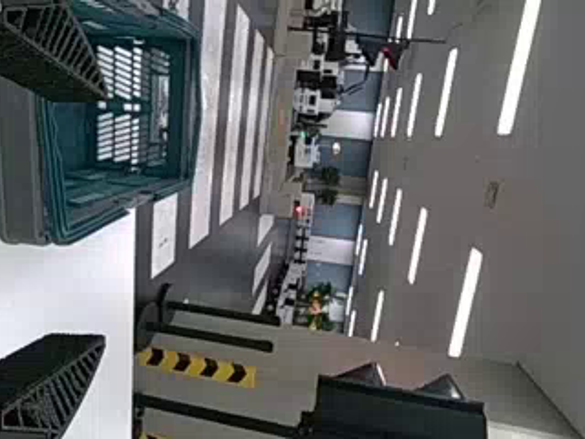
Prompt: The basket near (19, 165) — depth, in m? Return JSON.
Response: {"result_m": 0.247}

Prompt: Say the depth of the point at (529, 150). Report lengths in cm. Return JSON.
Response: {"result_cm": 348.9}

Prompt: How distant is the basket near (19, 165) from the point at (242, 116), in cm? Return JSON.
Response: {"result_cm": 457.3}

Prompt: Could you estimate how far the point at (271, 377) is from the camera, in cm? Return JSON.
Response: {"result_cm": 262.6}

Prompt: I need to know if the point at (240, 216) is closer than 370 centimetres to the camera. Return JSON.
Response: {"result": false}

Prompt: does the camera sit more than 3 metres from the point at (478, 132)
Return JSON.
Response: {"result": true}

